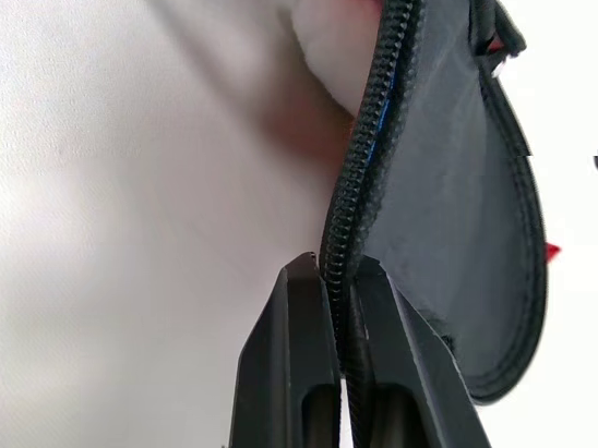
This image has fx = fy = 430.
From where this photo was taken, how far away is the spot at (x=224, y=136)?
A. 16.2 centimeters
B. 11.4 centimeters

A. 16.2 centimeters

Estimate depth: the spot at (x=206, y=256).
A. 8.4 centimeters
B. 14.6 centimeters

B. 14.6 centimeters

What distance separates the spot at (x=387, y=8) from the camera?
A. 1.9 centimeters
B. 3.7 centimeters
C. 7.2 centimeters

C. 7.2 centimeters

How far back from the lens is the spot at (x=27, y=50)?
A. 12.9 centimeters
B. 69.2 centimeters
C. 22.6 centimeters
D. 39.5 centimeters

A. 12.9 centimeters

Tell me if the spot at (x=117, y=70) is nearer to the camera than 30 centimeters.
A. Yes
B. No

A. Yes

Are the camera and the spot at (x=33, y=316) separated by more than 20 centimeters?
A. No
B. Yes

A. No

